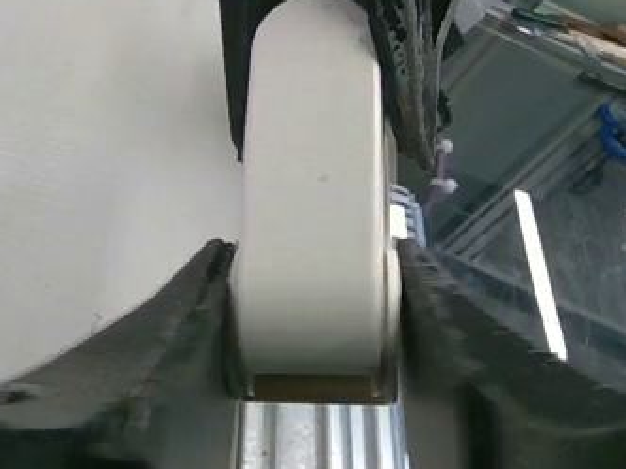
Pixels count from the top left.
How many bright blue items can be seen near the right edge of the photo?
There is one bright blue item near the right edge.
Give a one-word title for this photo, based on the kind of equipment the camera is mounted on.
Gripper
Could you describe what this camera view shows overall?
A smooth, pale block-shaped part fills the middle of the view, with dark, blurry shapes on both sides near the bottom. A broad whitish surface takes up the left, while the right side shows a darker grey area with a bright strip and some clutter at the top. Below the pale part there are shiny ridged metallic strips.
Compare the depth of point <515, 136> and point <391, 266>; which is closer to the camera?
Point <391, 266>
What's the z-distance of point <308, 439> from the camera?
Roughly 398 millimetres
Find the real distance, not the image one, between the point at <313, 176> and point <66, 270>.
Roughly 294 millimetres
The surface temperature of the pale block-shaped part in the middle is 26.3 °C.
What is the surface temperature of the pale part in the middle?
26.3 °C
